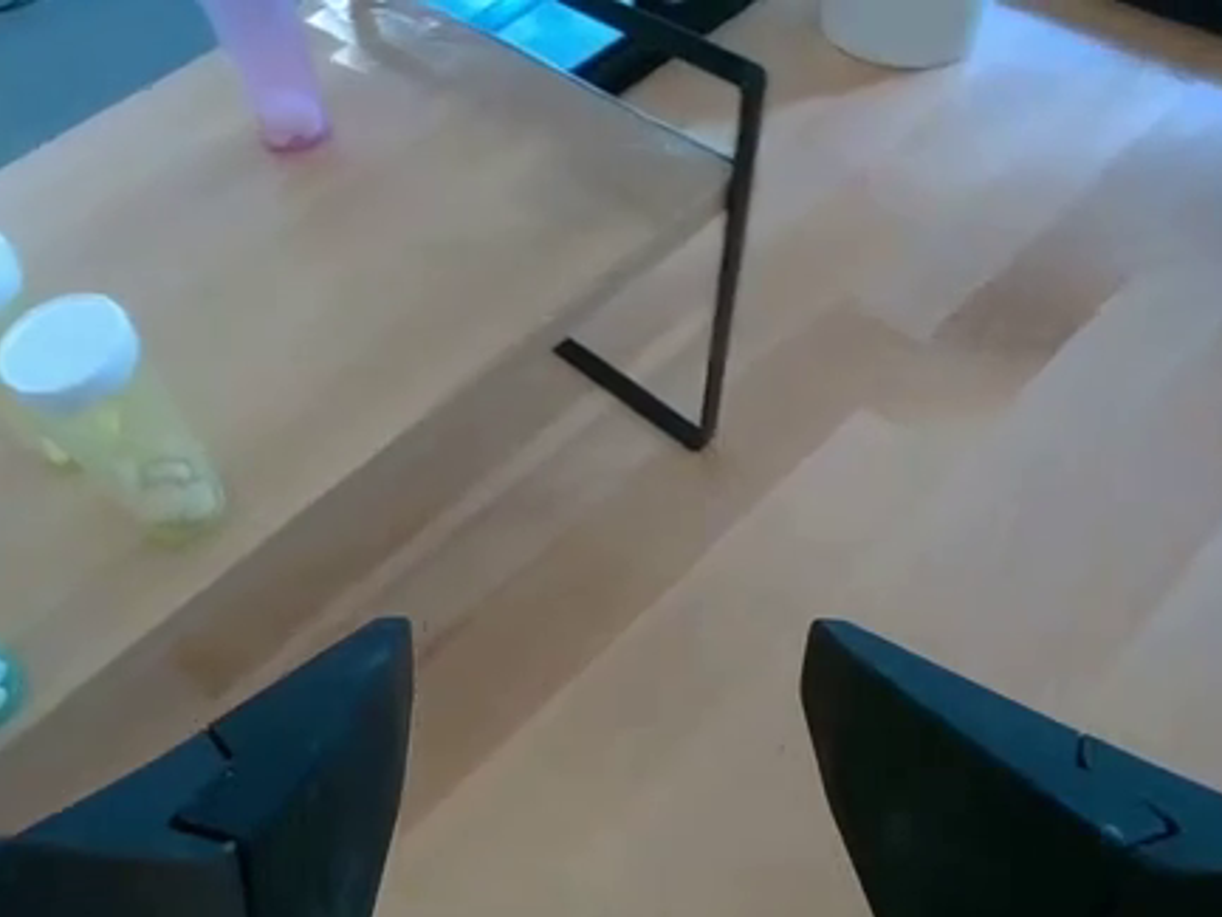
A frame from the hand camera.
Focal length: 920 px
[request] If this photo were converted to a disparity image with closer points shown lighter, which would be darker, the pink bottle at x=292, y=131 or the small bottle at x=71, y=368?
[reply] the pink bottle
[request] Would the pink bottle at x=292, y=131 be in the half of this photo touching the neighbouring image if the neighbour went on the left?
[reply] yes
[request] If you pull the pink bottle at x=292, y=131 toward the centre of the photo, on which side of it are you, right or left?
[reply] right
